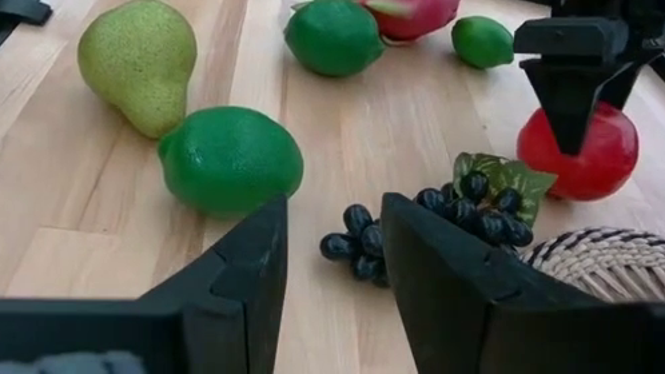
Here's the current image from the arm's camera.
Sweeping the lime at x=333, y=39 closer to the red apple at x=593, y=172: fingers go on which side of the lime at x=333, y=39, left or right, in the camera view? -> left
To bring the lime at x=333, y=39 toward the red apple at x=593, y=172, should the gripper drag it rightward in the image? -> yes
